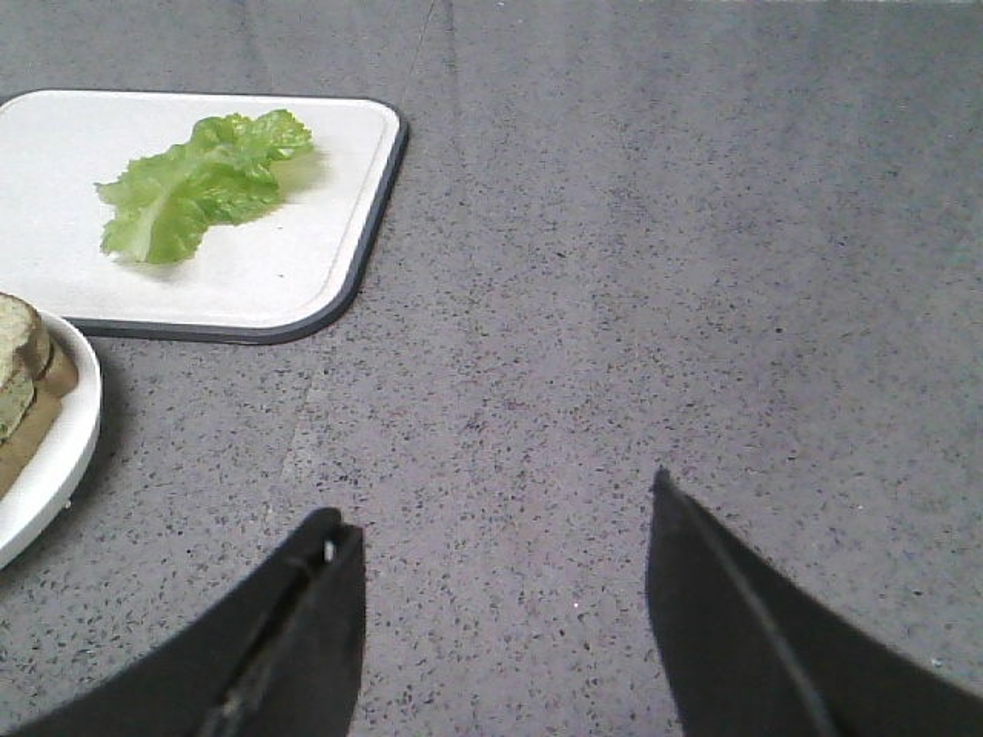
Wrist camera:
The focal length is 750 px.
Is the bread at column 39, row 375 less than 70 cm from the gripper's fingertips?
yes
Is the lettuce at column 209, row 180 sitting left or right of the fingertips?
left
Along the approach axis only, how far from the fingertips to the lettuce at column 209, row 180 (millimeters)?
369
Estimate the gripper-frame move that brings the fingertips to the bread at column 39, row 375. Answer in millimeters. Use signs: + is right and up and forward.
(-208, -61, 221)
